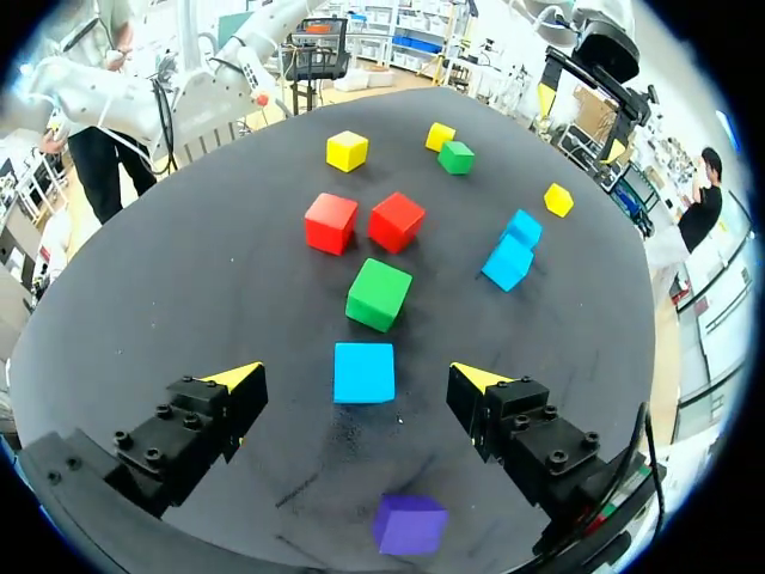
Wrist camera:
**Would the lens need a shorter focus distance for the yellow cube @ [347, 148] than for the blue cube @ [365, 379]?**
no

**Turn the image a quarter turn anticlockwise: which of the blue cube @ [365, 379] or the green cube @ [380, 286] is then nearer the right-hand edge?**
the blue cube

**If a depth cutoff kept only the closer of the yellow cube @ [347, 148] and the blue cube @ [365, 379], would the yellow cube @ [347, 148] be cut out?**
yes

